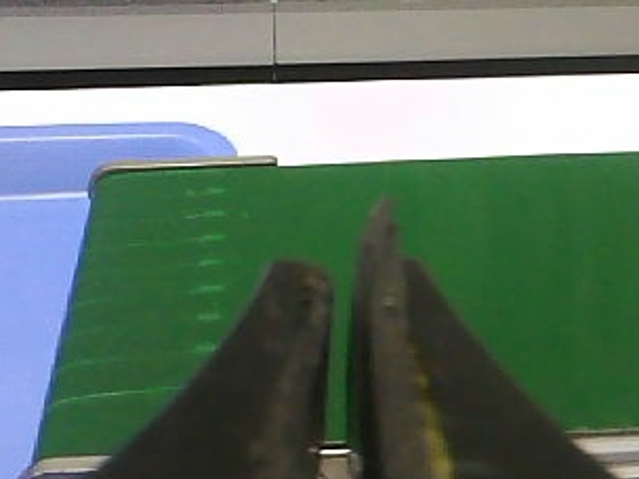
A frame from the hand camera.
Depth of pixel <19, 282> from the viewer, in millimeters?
487mm
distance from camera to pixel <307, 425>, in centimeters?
9.0cm
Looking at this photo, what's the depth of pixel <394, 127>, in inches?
23.2in
